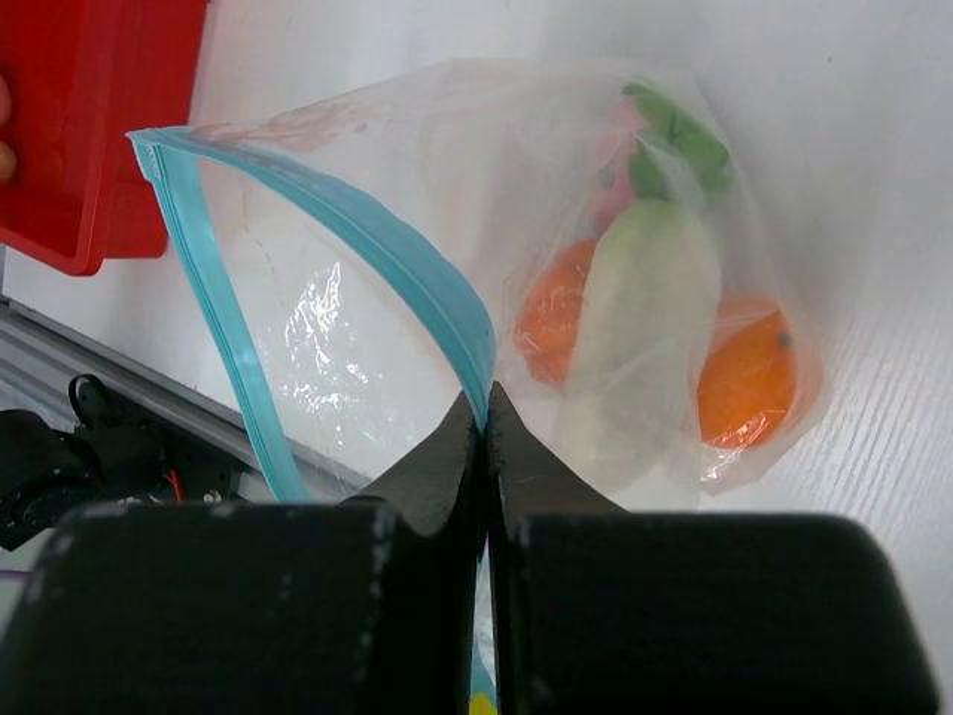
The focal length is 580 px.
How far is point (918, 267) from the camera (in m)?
0.28
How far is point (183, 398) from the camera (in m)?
0.50
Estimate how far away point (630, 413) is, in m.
0.28
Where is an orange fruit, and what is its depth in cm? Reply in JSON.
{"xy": [547, 321], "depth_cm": 30.6}
